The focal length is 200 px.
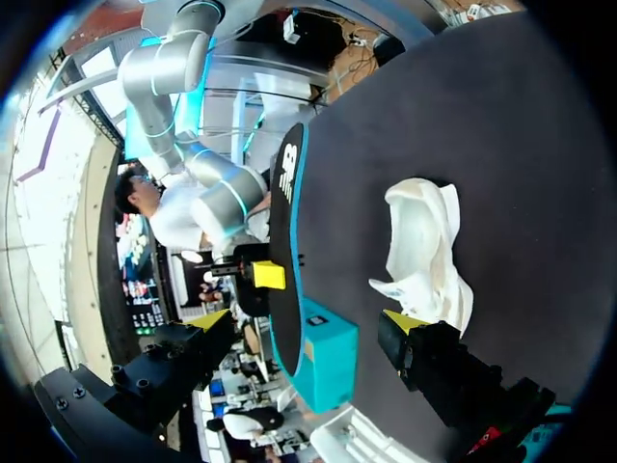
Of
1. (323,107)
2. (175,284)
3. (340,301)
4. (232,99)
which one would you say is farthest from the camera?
(175,284)

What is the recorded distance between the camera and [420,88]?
26.6 cm

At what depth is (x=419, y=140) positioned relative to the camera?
30.2 centimetres

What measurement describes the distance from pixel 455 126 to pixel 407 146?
0.111 meters

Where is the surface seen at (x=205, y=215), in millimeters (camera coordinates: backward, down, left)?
(-378, -42, 205)

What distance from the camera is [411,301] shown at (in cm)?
21.5

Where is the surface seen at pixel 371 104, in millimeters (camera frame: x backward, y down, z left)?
(-388, -307, -151)

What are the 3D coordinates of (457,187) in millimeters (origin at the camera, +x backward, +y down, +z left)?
(-254, -77, -239)

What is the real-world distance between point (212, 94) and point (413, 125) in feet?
12.543

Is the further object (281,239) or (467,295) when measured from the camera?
(467,295)

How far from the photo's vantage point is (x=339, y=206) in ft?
1.783

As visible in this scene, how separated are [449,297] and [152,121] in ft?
2.214

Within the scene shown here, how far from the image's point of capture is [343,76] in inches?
58.52

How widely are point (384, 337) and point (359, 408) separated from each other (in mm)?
656

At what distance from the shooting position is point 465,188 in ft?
0.791

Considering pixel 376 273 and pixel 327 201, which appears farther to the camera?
pixel 327 201

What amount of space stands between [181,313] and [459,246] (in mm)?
7773

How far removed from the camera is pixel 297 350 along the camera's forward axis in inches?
6.55

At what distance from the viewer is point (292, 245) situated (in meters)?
0.166

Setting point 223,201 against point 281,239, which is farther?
point 223,201

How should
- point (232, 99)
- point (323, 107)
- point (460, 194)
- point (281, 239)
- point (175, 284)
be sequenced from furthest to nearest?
point (175, 284) > point (232, 99) > point (323, 107) > point (460, 194) > point (281, 239)

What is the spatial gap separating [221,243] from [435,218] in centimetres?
37.5

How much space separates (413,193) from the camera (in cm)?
22.9
